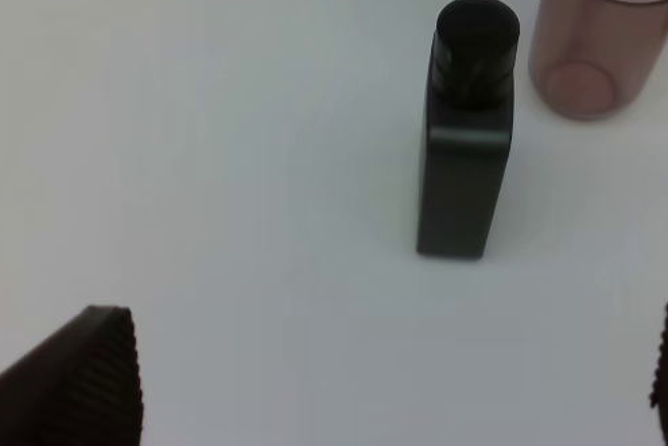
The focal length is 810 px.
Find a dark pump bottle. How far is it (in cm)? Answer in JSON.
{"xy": [469, 85], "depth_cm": 30.5}
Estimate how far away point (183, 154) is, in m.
0.419
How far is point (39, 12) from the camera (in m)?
0.474
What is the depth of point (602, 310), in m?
0.371
